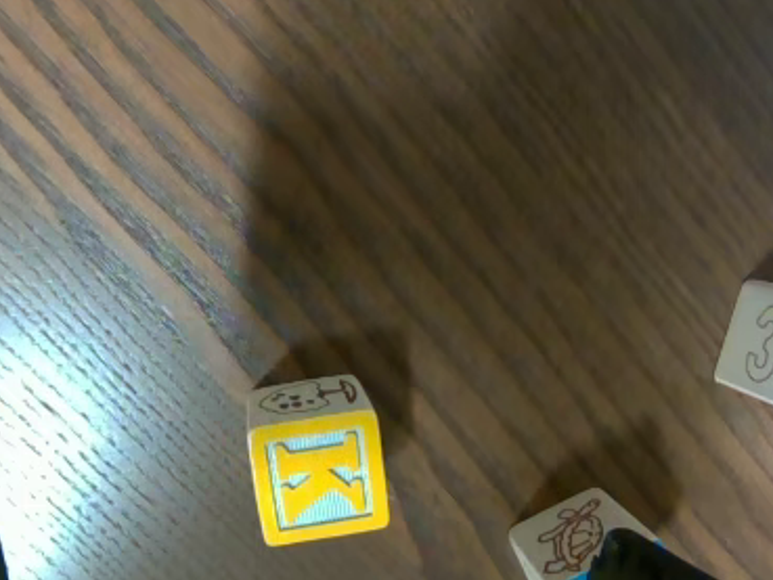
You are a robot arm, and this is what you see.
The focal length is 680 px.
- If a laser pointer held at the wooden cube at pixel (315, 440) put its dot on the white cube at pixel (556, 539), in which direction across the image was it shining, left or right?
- Right
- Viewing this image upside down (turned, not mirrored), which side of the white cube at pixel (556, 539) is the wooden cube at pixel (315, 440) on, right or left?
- Right
